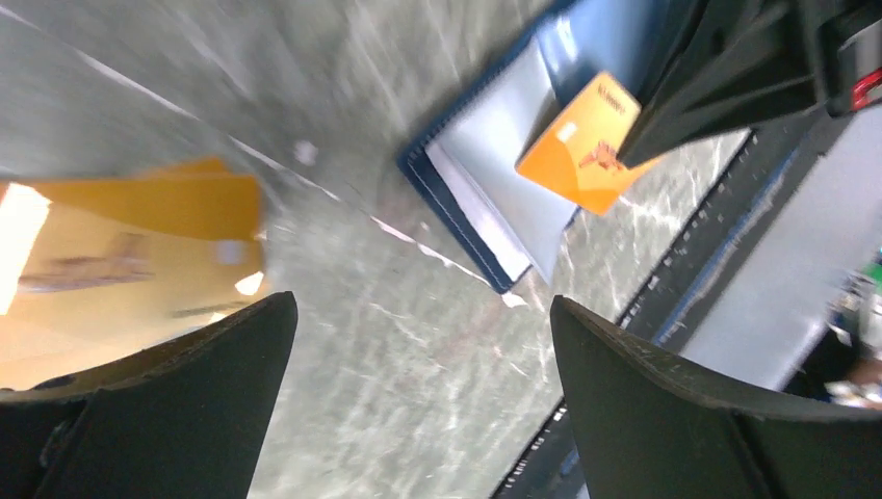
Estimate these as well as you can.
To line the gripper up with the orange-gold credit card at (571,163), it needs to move 0.069 m to the right.
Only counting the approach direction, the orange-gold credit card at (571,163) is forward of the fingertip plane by 0.089 m.
